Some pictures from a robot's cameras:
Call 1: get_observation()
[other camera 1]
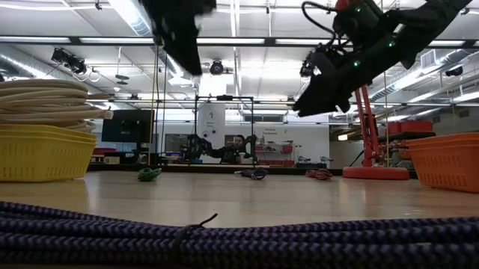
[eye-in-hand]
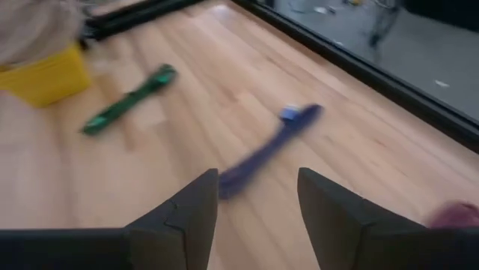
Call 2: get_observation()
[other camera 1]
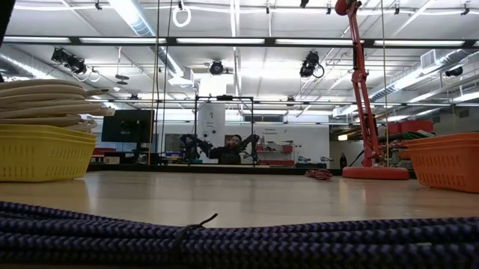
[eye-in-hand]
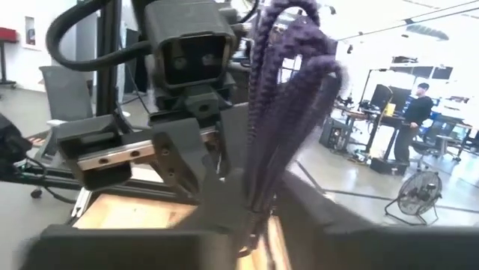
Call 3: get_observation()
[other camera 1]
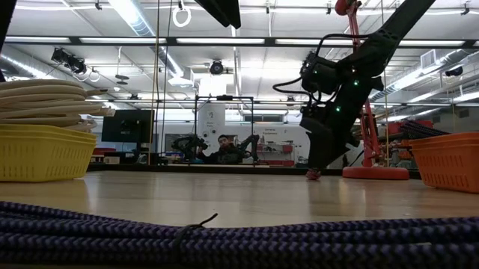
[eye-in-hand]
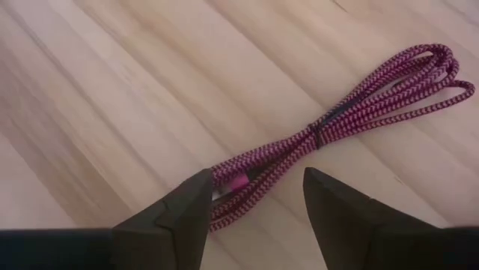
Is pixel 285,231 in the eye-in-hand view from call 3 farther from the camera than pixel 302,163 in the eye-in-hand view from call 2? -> No.
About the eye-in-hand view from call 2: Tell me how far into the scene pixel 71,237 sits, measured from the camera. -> 1.4 inches.
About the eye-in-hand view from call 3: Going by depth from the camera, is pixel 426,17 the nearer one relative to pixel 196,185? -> No.
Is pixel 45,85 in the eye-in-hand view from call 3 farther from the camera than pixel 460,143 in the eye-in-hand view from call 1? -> No.
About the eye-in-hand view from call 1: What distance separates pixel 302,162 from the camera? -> 10.6 inches.
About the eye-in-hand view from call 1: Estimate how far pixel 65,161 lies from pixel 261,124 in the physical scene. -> 10.2 inches.
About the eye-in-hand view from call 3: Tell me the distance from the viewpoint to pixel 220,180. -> 5.1 inches.
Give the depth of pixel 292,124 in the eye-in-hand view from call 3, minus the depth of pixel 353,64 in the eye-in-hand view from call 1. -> -8.0 inches.
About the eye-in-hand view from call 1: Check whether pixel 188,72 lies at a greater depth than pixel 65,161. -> Yes.
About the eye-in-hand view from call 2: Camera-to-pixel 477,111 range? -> 163.8 inches.
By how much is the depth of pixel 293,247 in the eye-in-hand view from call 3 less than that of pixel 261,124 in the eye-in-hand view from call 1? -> 7.2 inches.
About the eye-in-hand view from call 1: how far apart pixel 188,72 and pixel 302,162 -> 9.5 inches.
